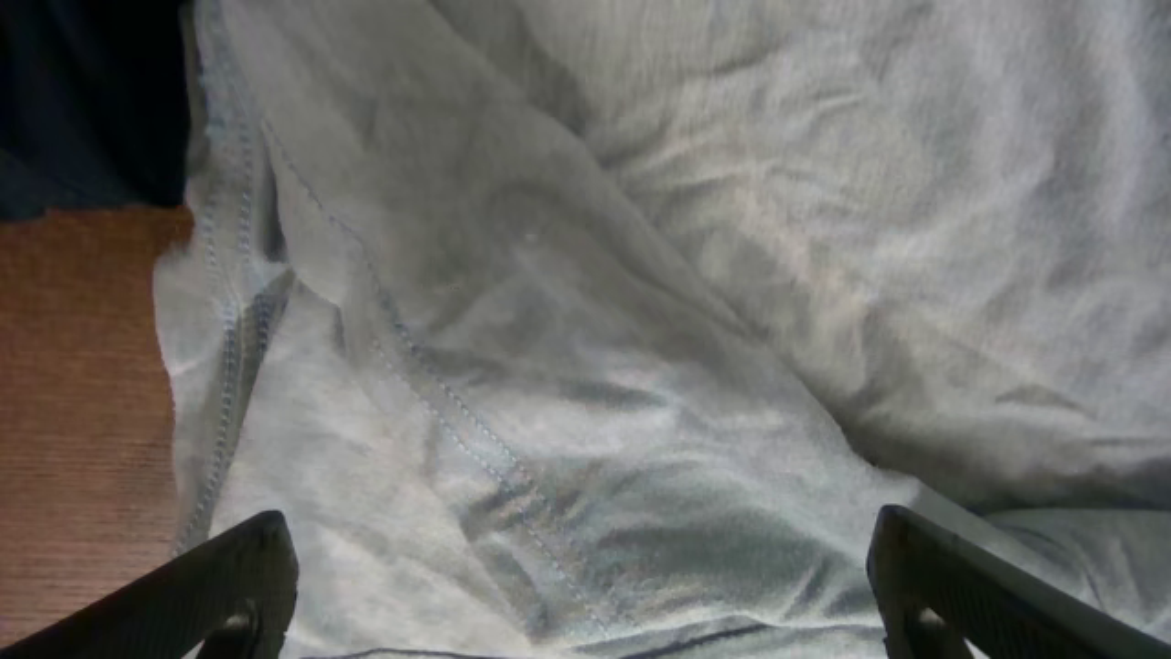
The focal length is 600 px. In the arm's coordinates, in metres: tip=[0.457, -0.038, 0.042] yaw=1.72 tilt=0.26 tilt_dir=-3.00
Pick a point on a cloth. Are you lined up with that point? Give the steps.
Cloth: at (661, 280)
Spot straight below the gripper: (583, 457)
Offset right in the picture ≈ 0.016 m
Offset up in the picture ≈ 0.037 m
Picture right, in the arm's axes = (cos(yaw), sin(yaw)) = (cos(1.72), sin(1.72)) = (-0.149, 0.989)
Picture up, in the arm's axes = (-sin(yaw), cos(yaw)) = (-0.989, -0.149)
Move = offset right × picture right + offset up × picture up = 0.016 × (-0.149, 0.989) + 0.037 × (-0.989, -0.149) = (-0.039, 0.010) m
Goal = tip + move = (0.457, -0.038) + (-0.039, 0.010) = (0.418, -0.028) m
Length of the move = √((-0.039)² + 0.010²) = 0.040 m
Lined up (within 0.02 m)? 0.040 ≥ 0.02, so no
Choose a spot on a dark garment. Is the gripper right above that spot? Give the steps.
Dark garment: at (96, 121)
Spot straight below the gripper: (583, 457)
Offset right in the picture ≈ -0.085 m
Offset up in the picture ≈ 0.066 m
Picture right, in the arm's axes = (cos(yaw), sin(yaw)) = (cos(1.72), sin(1.72)) = (-0.149, 0.989)
Picture up, in the arm's axes = (-sin(yaw), cos(yaw)) = (-0.989, -0.149)
Move = offset right × picture right + offset up × picture up = -0.085 × (-0.149, 0.989) + 0.066 × (-0.989, -0.149) = (-0.053, -0.094) m
Goal = tip + move = (0.457, -0.038) + (-0.053, -0.094) = (0.404, -0.132) m
Length of the move = √((-0.053)² + (-0.094)²) = 0.108 m
Lined up (within 0.02 m)? 0.108 ≥ 0.02, so no
